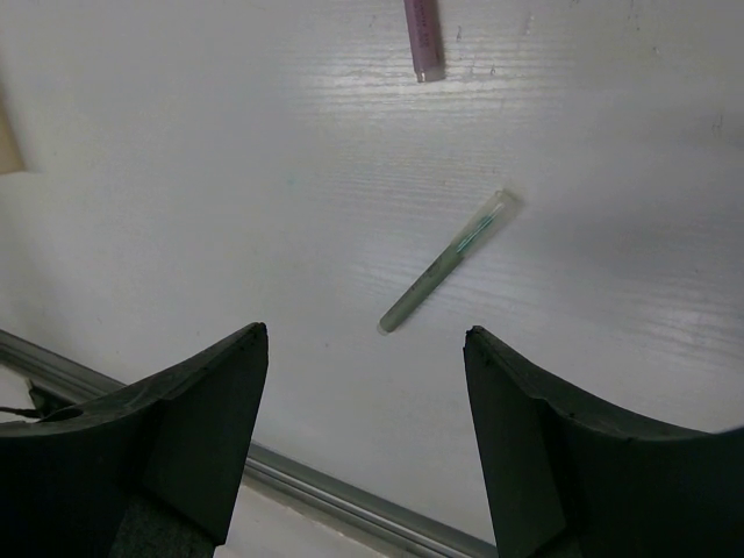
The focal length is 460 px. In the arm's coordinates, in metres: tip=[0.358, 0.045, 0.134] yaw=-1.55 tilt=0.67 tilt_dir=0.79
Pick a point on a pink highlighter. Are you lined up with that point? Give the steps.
Pink highlighter: at (427, 49)
Going straight down, the gripper lands at: (477, 236)
Error right in the image ≈ -0.028 m
Error up in the image ≈ 0.090 m
Image right, in the arm's axes = (cos(yaw), sin(yaw)) = (cos(-1.55), sin(-1.55)) = (0.021, -1.000)
Image up, in the arm's axes = (-sin(yaw), cos(yaw)) = (1.000, 0.021)
Move = error right × image right + error up × image up = -0.028 × (0.021, -1.000) + 0.090 × (1.000, 0.021) = (0.089, 0.030) m
Goal = tip + move = (0.358, 0.045) + (0.089, 0.030) = (0.447, 0.075) m
Distance to move = √(0.089² + 0.030²) = 0.094 m
Lined up (within 0.02 m)? 0.094 ≥ 0.02, so no
